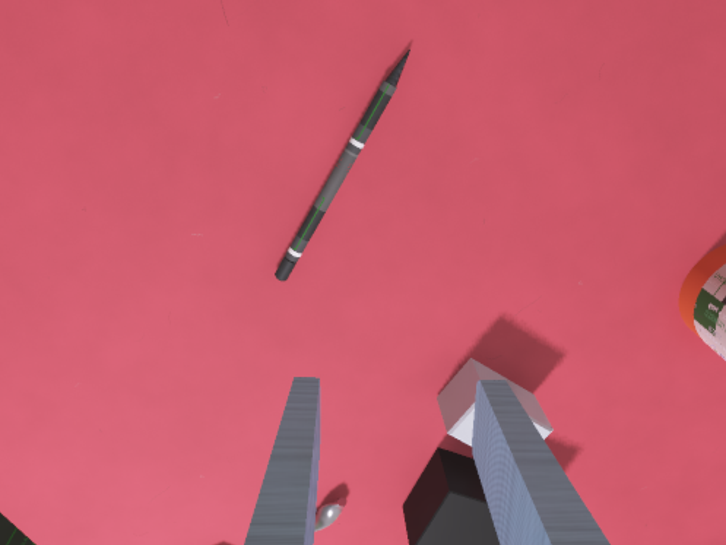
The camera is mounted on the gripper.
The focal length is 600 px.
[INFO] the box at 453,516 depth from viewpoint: 36.3 centimeters
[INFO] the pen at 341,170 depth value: 30.0 centimeters
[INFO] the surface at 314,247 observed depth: 32.5 centimeters
